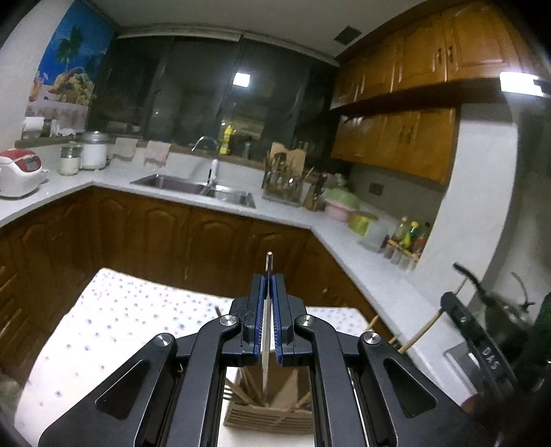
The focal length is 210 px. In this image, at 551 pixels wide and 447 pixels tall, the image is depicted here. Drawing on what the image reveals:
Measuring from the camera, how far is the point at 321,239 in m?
1.08

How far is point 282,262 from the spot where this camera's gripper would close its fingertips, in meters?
1.21

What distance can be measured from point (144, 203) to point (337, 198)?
1366 millimetres

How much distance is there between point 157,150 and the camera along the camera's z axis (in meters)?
1.45

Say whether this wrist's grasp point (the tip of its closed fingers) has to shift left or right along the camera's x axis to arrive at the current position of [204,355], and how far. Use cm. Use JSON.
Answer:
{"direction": "left", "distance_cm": 2.0}

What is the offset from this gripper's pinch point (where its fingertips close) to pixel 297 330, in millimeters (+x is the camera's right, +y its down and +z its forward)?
(13, 6, -54)

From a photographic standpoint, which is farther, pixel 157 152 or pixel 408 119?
pixel 157 152

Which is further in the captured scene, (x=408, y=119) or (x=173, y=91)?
(x=173, y=91)

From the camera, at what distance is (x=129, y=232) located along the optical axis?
3.688 ft

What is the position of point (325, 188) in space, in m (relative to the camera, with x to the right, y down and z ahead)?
(0.496, -0.305, 1.680)

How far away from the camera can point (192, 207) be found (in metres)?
1.13

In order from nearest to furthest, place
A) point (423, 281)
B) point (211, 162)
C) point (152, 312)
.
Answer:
point (152, 312) < point (423, 281) < point (211, 162)

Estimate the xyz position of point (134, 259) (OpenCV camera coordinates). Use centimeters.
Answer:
(-85.6, 22.0, 119.1)

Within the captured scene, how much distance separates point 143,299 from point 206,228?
2.550 feet

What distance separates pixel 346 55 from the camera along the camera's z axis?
1.29 meters

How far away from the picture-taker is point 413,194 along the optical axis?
1094 mm

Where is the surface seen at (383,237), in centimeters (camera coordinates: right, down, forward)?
(64.7, 6.2, 103.6)

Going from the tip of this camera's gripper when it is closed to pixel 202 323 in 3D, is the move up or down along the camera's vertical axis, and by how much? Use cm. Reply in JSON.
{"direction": "down", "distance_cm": 18.1}

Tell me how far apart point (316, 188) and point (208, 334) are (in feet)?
5.16

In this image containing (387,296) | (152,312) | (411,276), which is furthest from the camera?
(411,276)

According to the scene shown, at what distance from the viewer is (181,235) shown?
3.863ft

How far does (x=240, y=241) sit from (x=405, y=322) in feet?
3.14

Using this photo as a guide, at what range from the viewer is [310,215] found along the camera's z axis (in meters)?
1.49

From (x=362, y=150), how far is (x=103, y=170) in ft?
6.27

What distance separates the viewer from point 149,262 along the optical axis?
1211 millimetres

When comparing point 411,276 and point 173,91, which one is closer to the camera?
point 411,276

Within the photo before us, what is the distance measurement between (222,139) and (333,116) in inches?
40.78
